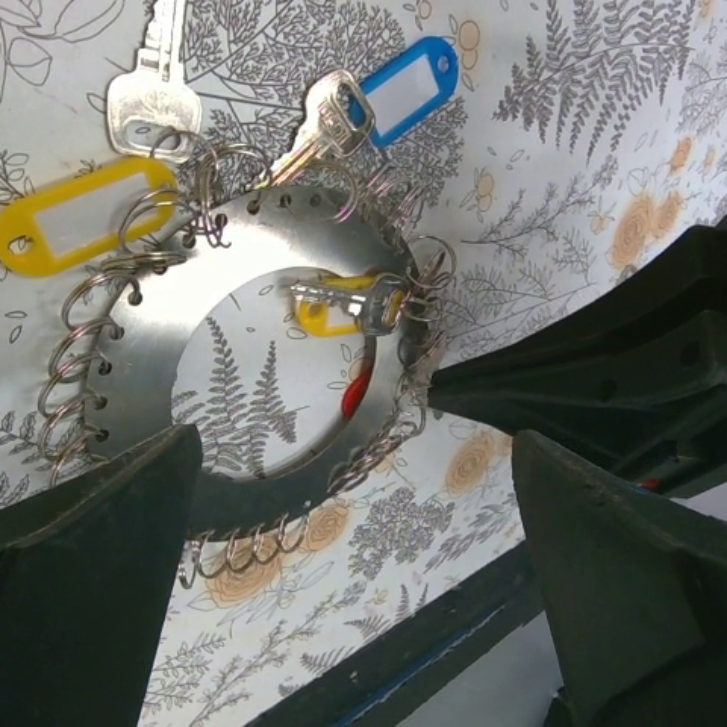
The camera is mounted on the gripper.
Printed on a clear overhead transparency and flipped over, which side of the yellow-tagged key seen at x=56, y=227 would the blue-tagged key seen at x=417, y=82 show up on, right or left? Left
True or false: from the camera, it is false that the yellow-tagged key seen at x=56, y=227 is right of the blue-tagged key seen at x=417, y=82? True
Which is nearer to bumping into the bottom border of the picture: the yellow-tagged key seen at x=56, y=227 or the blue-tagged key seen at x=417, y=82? The yellow-tagged key
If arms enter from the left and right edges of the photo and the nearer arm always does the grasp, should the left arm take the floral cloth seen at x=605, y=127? No
